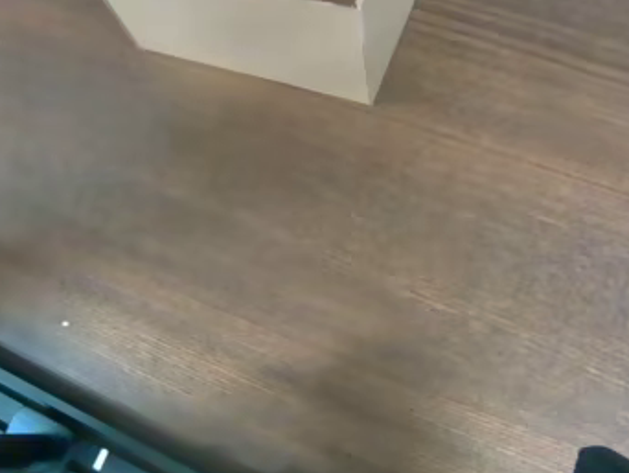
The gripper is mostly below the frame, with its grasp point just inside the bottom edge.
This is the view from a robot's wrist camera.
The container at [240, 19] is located 33 cm from the end effector's fingertips.
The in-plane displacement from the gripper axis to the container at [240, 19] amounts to 3 cm left and 5 cm up.
